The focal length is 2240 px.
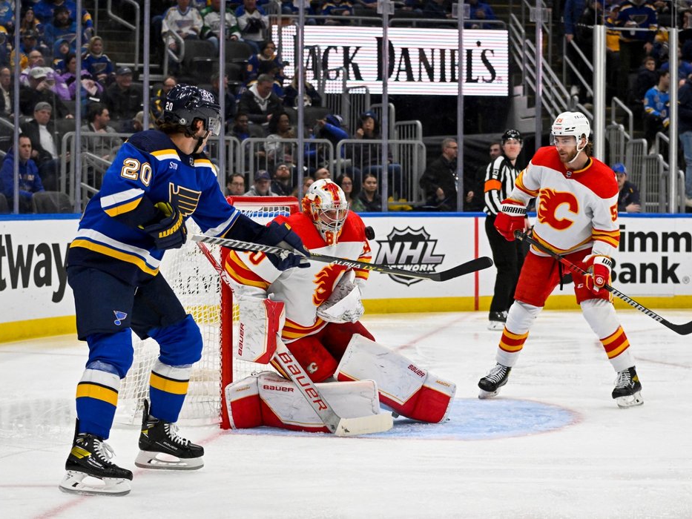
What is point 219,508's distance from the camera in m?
6.15

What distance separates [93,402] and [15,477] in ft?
2.28

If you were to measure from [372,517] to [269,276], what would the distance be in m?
2.39

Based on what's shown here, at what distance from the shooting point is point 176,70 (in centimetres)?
1799

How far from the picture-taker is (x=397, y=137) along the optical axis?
1842 cm

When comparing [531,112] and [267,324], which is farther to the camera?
[531,112]

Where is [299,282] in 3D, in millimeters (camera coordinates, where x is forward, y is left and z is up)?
(8501, 177, -88)

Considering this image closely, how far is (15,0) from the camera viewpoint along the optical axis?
14972mm

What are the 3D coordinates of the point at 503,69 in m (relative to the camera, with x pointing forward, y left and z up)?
(19.37, -1.36, 1.64)

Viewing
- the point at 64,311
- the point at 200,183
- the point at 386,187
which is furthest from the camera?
the point at 386,187

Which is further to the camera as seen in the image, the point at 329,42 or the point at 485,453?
the point at 329,42

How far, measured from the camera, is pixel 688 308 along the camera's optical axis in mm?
18782

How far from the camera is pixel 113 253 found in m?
6.54

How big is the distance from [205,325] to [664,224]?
940cm

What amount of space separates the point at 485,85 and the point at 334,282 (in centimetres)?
1071

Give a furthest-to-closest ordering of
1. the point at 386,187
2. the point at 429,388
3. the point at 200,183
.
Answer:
the point at 386,187 → the point at 429,388 → the point at 200,183

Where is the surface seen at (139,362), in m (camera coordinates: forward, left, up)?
(9.39, 0.87, -0.43)

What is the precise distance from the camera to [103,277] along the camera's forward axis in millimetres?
6508

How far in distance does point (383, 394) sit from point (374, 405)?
0.22 metres

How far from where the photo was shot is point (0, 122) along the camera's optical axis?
14613mm

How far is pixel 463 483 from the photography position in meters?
6.82

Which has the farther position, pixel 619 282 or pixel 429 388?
pixel 619 282

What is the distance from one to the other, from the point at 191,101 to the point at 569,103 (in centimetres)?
1311
